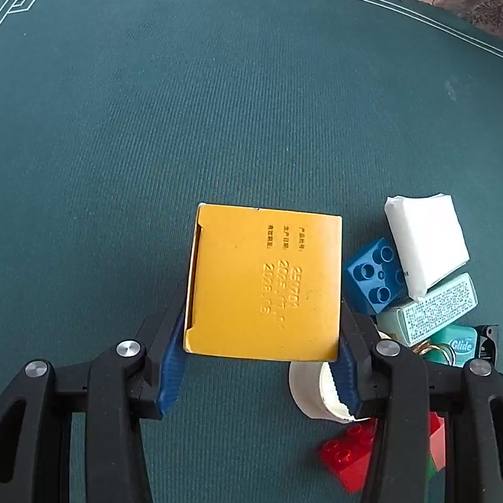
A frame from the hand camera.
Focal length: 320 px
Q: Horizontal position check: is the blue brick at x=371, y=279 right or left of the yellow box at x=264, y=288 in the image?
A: right
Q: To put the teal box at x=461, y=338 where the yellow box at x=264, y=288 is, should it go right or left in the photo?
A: left
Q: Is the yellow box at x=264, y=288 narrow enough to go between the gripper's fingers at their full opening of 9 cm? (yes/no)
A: yes
